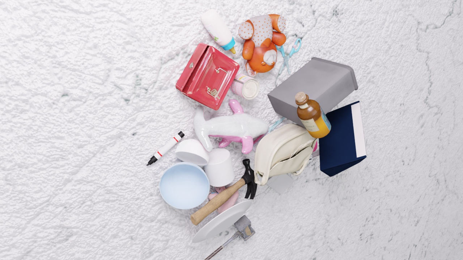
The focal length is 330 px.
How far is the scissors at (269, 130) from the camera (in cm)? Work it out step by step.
Edge pixels: (253, 144), (284, 117)
True span parallel to the image plane ≈ 14.8 cm
Span in the image = √((284 − 253)² + (144 − 117)²) = 41 px
Distance = focal length × true span / span in the image = 330 × 14.8 / 41 = 119.1 cm
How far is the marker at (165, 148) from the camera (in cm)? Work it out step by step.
Edge pixels: (146, 165), (183, 132)
True span parallel to the image plane ≈ 14.8 cm
Span in the image = √((183 − 146)² + (165 − 132)²) = 50 px
Distance = focal length × true span / span in the image = 330 × 14.8 / 50 = 97.7 cm
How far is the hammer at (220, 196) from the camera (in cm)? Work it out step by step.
Edge pixels: (249, 161), (191, 222)
True span parallel to the image plane ≈ 27.8 cm
Span in the image = √((249 − 191)² + (222 − 161)²) = 84 px
Distance = focal length × true span / span in the image = 330 × 27.8 / 84 = 109.2 cm
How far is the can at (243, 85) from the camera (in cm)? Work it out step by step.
Edge pixels: (233, 80), (258, 93)
True span parallel to the image plane ≈ 8.7 cm
Span in the image = √((258 − 233)² + (93 − 80)²) = 28 px
Distance = focal length × true span / span in the image = 330 × 8.7 / 28 = 102.5 cm
